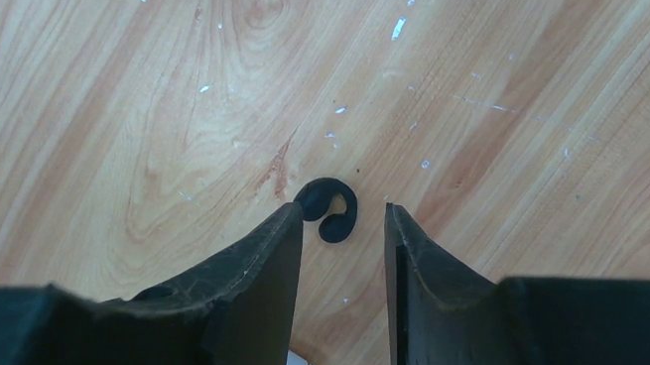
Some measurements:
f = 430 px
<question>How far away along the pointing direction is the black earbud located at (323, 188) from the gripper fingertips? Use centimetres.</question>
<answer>To be level with the black earbud located at (323, 188), the gripper must still advance 2.1 centimetres.</answer>
